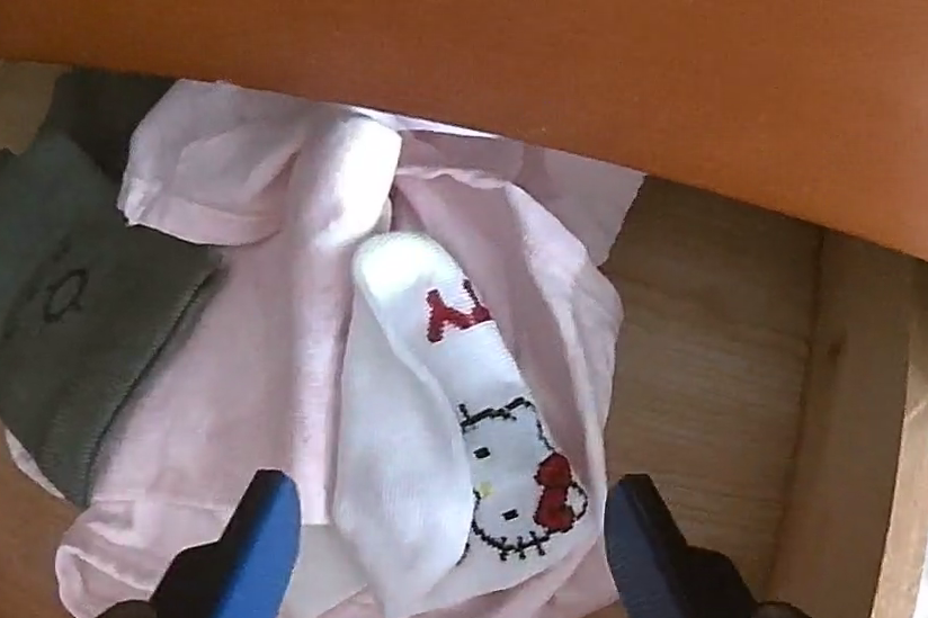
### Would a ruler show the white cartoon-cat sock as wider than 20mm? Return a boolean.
True

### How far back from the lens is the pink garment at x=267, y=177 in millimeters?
153mm.

